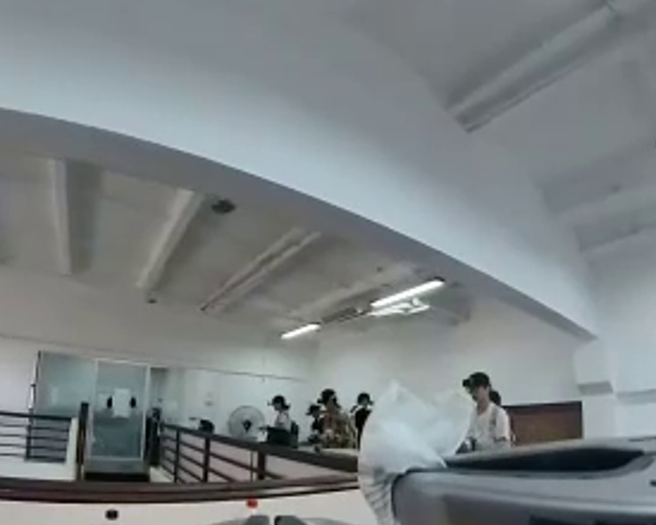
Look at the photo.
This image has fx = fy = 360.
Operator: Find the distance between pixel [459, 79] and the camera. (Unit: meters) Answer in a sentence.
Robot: Its depth is about 2.66 metres.
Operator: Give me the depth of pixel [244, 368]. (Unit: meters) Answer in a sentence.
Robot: Pixel [244, 368] sits about 5.45 metres away.
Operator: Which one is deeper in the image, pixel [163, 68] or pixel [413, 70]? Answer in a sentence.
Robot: It would be pixel [413, 70].
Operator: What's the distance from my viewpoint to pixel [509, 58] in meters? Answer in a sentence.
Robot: I'd estimate 2.46 metres.
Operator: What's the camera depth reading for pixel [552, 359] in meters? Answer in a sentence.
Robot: I'd estimate 4.25 metres.
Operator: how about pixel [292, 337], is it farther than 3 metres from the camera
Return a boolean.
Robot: true
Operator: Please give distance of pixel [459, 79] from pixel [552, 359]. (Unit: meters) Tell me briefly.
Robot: roughly 3.52 metres
